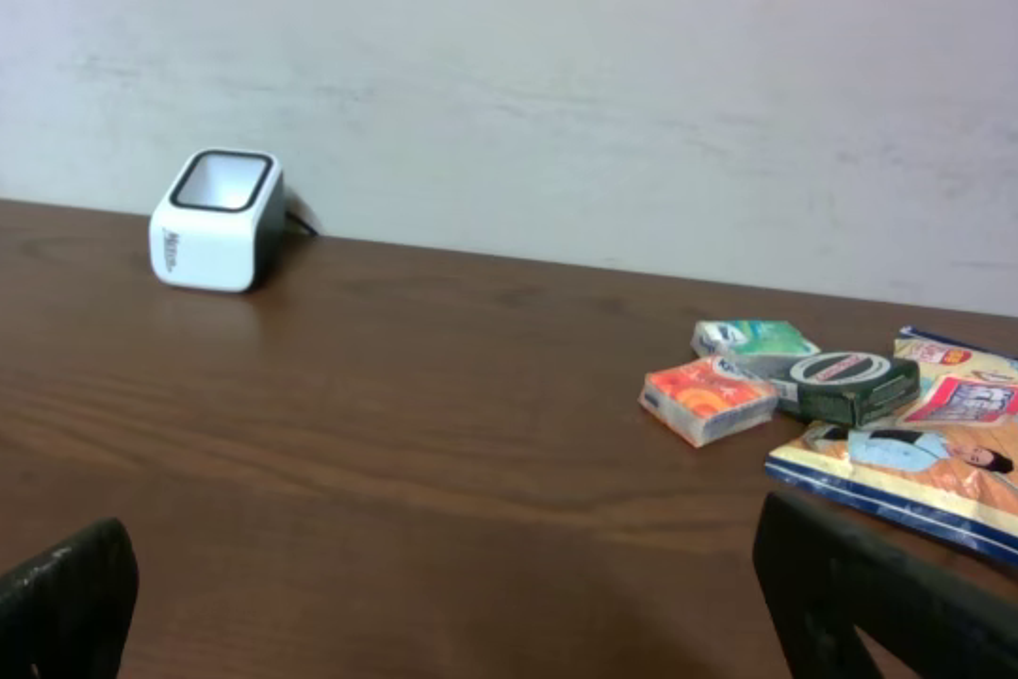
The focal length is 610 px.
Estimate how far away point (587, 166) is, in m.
0.562
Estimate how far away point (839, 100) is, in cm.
50.9
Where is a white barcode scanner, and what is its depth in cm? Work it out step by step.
Pixel: (217, 223)
Edges: (152, 215), (283, 224)
Size in the image = sqrt((283 - 152)^2 + (224 - 215)^2) = 131 px
Actual size: about 11.0 cm
Distance = focal length * actual size / size in the image = 610 * 11.0 / 131 = 51.2 cm
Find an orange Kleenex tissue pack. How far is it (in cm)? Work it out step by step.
Pixel: (707, 398)
Edges: (657, 414), (768, 383)
Size in the image = sqrt((768 - 657)^2 + (414 - 383)^2) = 115 px
Actual size: about 7.5 cm
Distance = focal length * actual size / size in the image = 610 * 7.5 / 115 = 39.8 cm
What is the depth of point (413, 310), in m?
0.511
